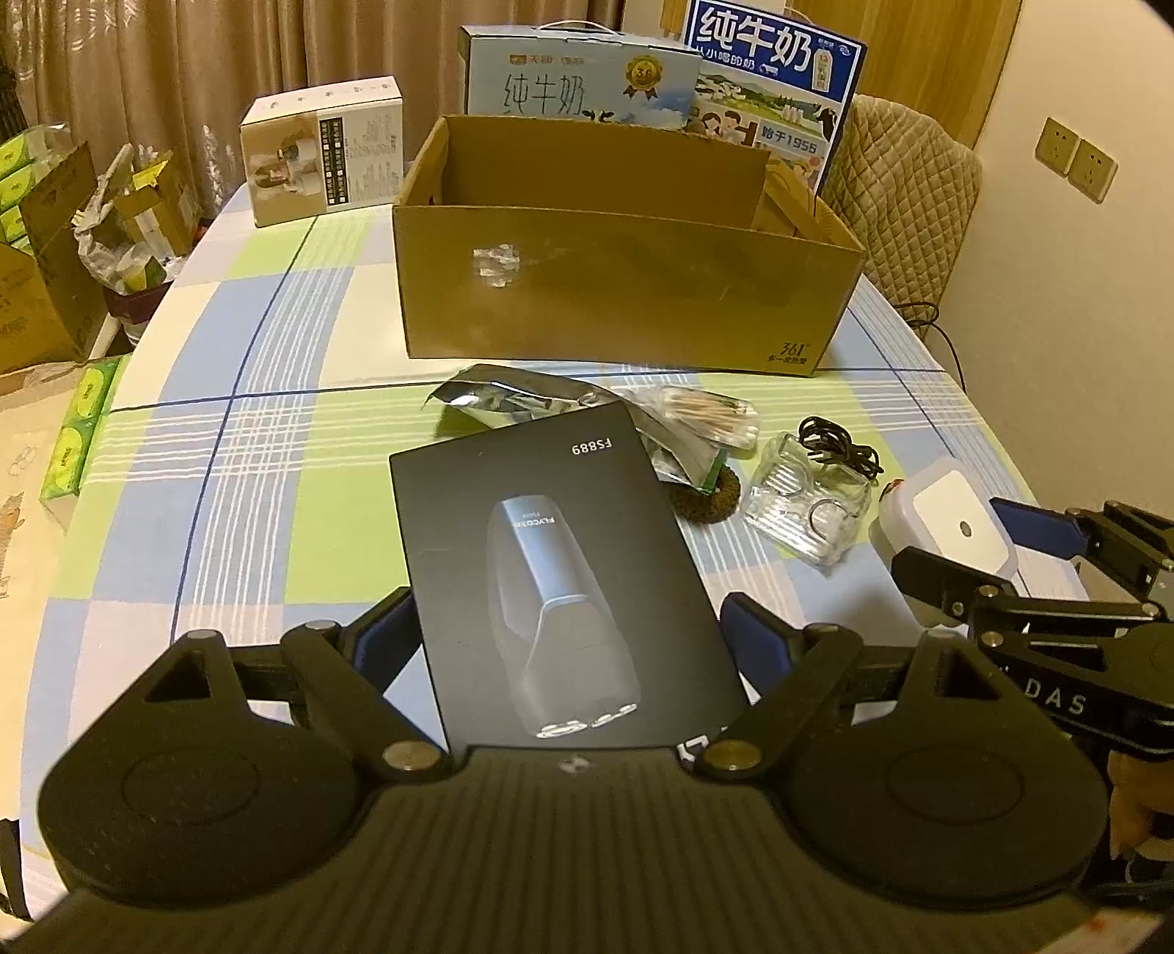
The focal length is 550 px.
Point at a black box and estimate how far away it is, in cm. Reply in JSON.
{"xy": [569, 624], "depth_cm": 13.2}
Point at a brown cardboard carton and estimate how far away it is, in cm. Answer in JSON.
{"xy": [544, 240], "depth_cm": 32.3}
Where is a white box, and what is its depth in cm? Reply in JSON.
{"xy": [320, 150], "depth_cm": 46.9}
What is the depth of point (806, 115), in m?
0.542
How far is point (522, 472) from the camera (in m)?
0.155
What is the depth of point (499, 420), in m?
0.334
